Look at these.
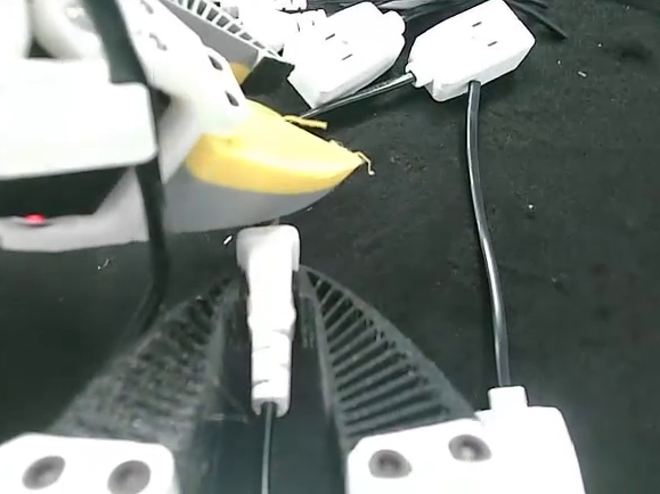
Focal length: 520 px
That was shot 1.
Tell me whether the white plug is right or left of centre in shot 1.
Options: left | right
right
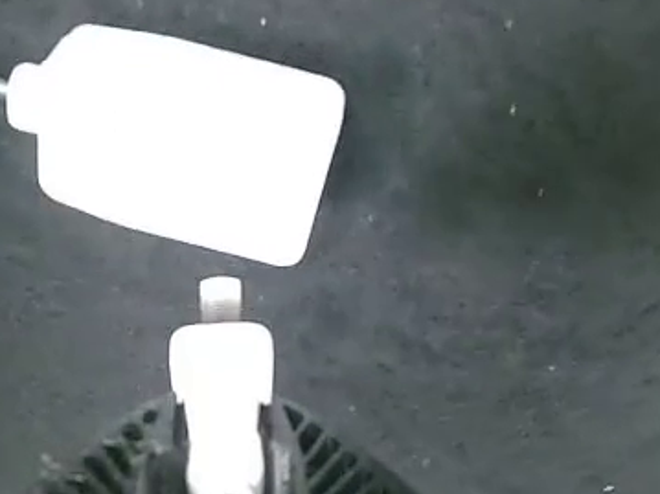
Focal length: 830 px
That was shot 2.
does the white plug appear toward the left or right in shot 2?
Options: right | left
left
